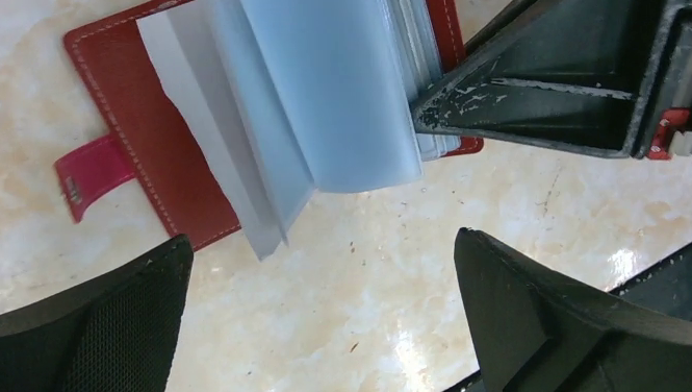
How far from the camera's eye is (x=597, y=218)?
1.039 ft

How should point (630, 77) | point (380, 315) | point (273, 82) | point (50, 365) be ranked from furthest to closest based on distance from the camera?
point (380, 315) > point (273, 82) > point (630, 77) > point (50, 365)

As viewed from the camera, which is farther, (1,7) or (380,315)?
(380,315)

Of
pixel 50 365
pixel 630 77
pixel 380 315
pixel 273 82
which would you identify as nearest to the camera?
pixel 50 365

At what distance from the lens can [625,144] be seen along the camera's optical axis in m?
0.161

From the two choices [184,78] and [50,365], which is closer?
[50,365]

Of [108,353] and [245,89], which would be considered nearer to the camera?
[108,353]

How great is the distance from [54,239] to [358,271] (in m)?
0.147

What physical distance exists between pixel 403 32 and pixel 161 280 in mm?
124

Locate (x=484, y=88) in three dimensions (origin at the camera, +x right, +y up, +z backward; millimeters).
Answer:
(54, 42, -176)

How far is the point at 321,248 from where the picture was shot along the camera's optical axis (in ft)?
0.778

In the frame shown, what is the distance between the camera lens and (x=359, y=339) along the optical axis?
0.259m

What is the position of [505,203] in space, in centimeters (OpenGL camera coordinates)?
(9.8, -0.5, -28.1)

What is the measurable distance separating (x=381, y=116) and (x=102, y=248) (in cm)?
13.4

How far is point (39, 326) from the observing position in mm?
69

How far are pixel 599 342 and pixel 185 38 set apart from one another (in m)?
0.153

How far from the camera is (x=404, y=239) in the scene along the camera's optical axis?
0.257 m

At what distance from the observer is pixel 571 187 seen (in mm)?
301

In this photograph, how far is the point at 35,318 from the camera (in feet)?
0.243

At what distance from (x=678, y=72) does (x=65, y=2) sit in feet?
0.721

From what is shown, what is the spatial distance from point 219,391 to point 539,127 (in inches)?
7.79

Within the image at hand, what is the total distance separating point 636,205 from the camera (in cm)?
33.0

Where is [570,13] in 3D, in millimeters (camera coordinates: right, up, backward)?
(77, 63, -154)
